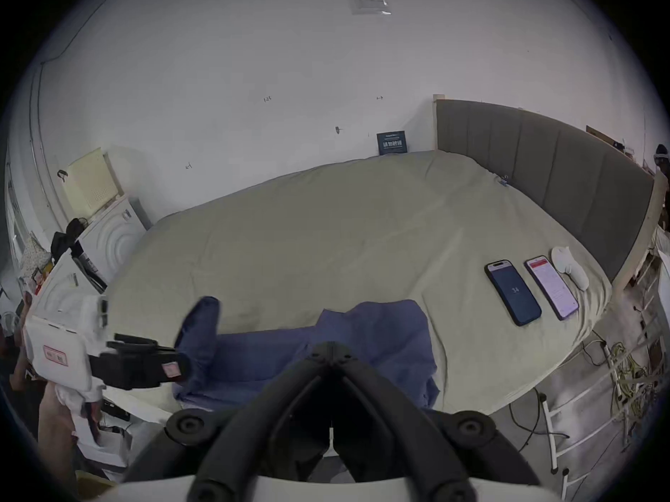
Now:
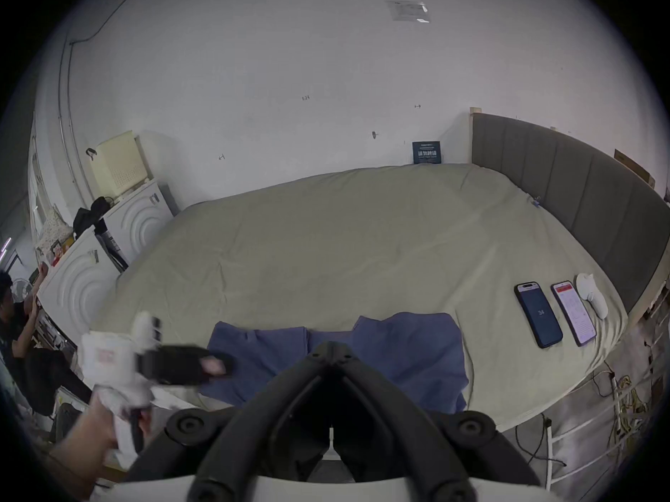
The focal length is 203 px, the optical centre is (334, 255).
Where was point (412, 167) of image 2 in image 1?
[377, 158]
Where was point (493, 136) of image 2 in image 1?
[457, 120]
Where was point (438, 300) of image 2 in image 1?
[405, 287]
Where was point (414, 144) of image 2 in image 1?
[379, 136]
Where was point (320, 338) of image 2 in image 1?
[288, 337]
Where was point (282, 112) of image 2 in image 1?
[245, 115]
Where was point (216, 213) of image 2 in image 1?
[187, 223]
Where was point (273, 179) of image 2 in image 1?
[241, 183]
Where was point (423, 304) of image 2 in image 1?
[389, 293]
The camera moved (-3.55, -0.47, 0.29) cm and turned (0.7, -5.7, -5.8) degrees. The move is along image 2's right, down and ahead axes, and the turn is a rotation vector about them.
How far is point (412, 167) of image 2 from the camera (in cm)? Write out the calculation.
Same point in image 1: (377, 158)
Lens distortion: too large to triangulate
Depth ~ 98.3 cm
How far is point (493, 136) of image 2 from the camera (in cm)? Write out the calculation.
Same point in image 1: (457, 120)
Lens distortion: too large to triangulate
Depth ~ 65.6 cm
